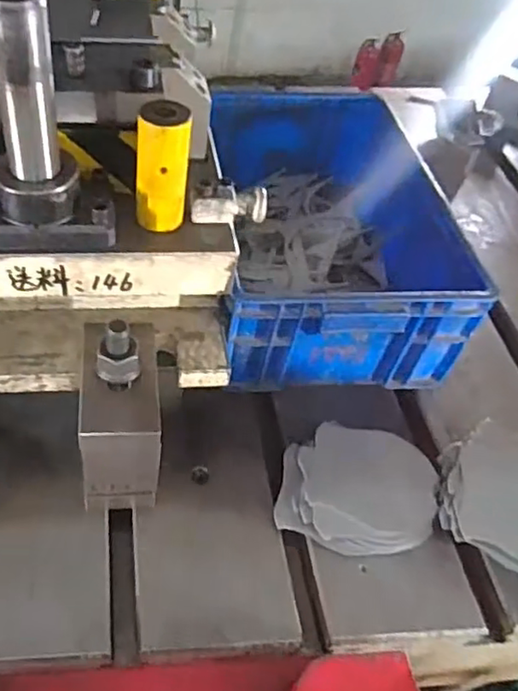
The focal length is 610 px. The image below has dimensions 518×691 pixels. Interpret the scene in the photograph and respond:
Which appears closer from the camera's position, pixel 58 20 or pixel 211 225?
pixel 211 225

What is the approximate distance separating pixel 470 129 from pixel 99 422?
1.04 m

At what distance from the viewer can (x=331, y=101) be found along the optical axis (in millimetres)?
1056

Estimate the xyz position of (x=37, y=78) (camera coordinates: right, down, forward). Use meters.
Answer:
(-0.193, -0.231, 0.509)

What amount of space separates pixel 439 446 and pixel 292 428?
190 mm

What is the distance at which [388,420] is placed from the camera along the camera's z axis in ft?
2.83

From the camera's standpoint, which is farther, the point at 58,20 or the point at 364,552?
the point at 58,20

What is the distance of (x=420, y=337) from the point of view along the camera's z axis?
0.80 metres

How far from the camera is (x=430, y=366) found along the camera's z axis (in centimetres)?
88.0

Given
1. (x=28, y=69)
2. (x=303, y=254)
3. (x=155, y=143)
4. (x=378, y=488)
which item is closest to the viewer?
(x=28, y=69)

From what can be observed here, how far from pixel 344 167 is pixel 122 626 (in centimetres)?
83.3

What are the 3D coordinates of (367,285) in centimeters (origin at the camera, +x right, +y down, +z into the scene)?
(16.3, -9.3, 101.2)

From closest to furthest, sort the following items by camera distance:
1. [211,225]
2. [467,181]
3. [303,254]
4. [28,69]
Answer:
[28,69]
[211,225]
[303,254]
[467,181]

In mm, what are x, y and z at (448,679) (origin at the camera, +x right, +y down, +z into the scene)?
(256, 468, 885)

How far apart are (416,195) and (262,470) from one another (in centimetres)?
46.5

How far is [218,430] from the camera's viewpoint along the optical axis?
2.595ft

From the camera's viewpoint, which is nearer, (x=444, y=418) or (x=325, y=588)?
(x=325, y=588)

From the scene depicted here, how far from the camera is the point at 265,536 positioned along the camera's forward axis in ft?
2.24

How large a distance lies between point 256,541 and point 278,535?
0.04 meters

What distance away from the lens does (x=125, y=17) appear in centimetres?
71.0

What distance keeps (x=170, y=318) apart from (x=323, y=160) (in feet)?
1.65

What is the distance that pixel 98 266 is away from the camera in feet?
2.03

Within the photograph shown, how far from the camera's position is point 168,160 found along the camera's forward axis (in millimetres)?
586
